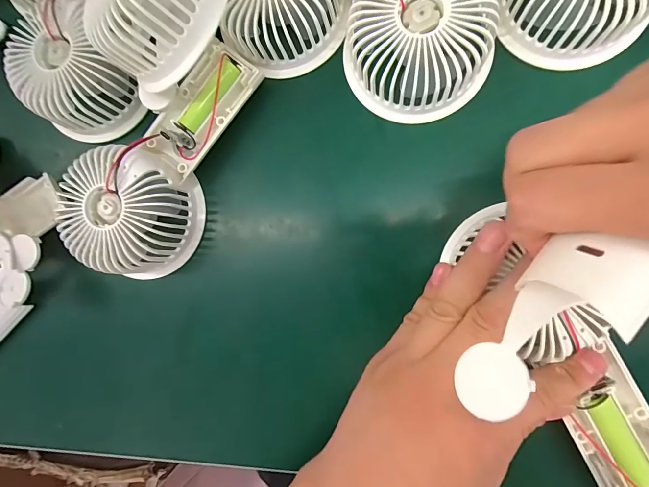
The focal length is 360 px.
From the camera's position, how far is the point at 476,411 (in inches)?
4.76

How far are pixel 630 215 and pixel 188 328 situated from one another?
25.0 cm

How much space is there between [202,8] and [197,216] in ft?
0.398

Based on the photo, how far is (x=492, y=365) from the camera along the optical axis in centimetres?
12.2

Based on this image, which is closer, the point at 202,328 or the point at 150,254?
the point at 150,254

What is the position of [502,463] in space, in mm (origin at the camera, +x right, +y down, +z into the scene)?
(90, 111, 183)

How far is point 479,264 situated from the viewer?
17.2 centimetres

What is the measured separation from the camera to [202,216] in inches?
9.85

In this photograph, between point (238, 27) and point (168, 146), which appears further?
point (168, 146)

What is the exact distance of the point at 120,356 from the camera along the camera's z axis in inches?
10.38

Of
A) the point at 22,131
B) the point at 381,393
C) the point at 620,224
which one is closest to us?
the point at 620,224

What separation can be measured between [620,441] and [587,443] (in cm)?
1.5

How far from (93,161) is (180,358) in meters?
0.141

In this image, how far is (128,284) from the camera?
257 mm

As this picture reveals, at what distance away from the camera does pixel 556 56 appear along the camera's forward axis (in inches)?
8.06

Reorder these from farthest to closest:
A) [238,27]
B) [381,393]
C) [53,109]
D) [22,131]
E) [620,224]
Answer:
[22,131], [53,109], [238,27], [381,393], [620,224]

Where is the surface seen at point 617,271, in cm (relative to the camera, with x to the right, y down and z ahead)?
(9.4, 0.9, 11.7)

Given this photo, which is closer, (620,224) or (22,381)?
(620,224)

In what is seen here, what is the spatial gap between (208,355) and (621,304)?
9.33 inches

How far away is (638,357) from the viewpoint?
430 millimetres

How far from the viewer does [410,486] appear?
0.163 meters

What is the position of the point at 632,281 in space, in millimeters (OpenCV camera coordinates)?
(97, 12, 115)

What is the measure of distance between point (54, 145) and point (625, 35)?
0.389 m
